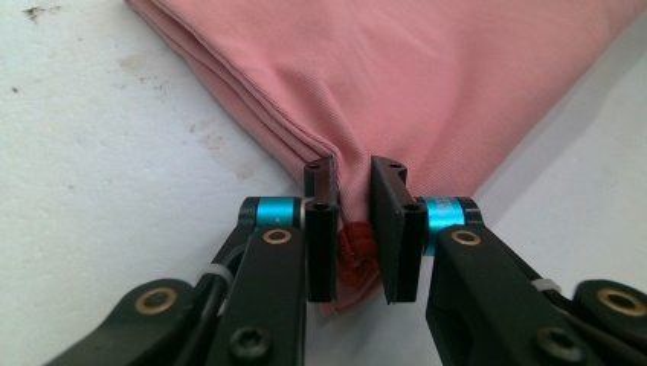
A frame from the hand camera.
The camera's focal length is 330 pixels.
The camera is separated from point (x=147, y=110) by 124 millimetres.
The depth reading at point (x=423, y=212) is 73 millimetres.
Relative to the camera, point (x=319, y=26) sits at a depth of 131 millimetres.
